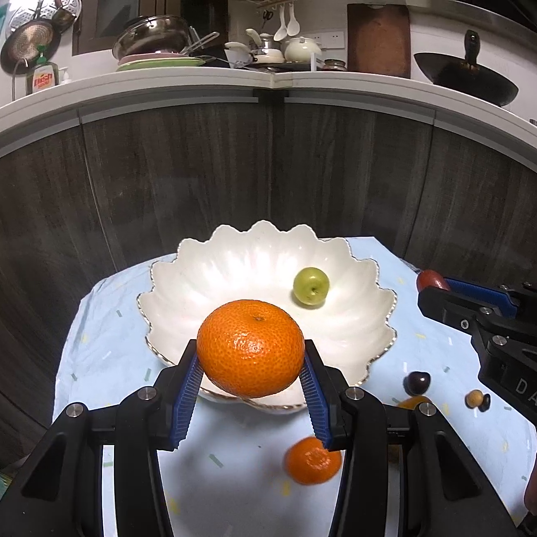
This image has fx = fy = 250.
**If the large orange mandarin @ (x=249, y=343) were pushed sideways until it fit snugly against the dark cherry @ (x=417, y=383), which way would it travel in the photo, right or left?**
Right.

**If the large orange mandarin @ (x=249, y=343) gets picked up only if it is not farther from the camera than the dark cherry @ (x=417, y=383), does the large orange mandarin @ (x=249, y=343) get picked up?**
Yes.

**If a second camera were placed far out along the first camera's view direction, facing back at it, which object would it see as closer, the large orange mandarin @ (x=249, y=343) or the dark cherry @ (x=417, y=383)?**
The dark cherry.

**Moving sideways at a steady speed, the dark cherry @ (x=417, y=383) would exit the picture quickest by heading which way, left or right?**
Right.

